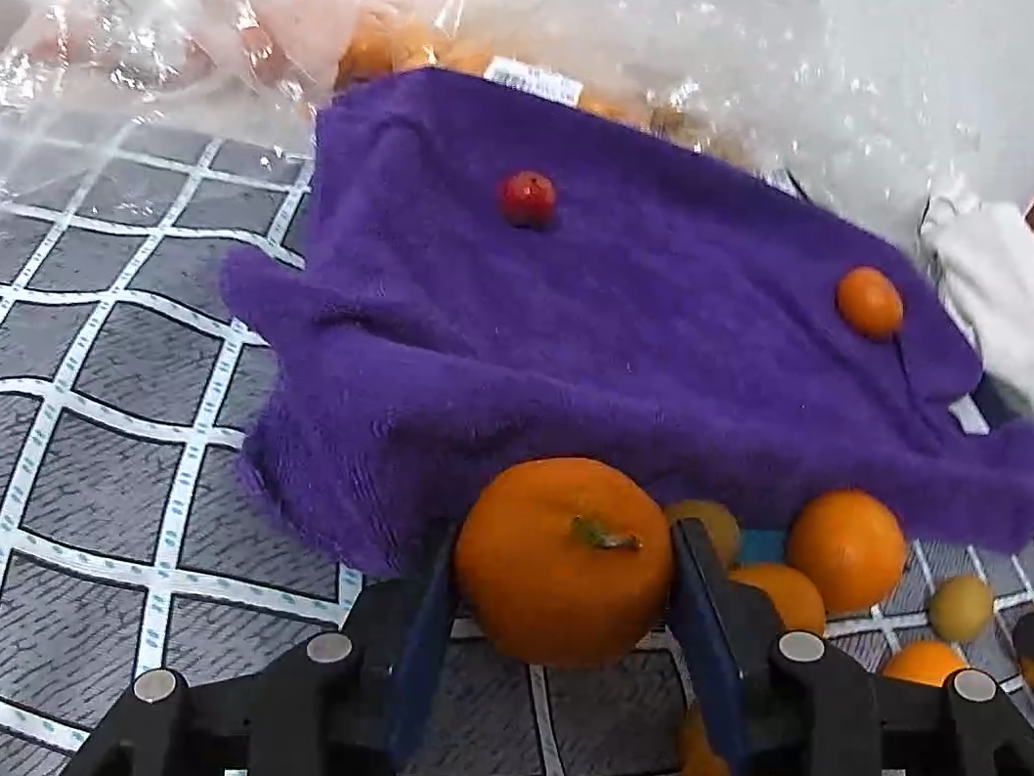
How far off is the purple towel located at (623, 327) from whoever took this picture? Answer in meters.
It's 0.222 meters away.

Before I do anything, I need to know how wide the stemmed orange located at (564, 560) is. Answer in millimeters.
roughly 39 millimeters

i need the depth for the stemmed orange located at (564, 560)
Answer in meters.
It's 0.098 meters away.

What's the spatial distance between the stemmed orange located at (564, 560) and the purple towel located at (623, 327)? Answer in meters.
Looks like 0.136 meters.

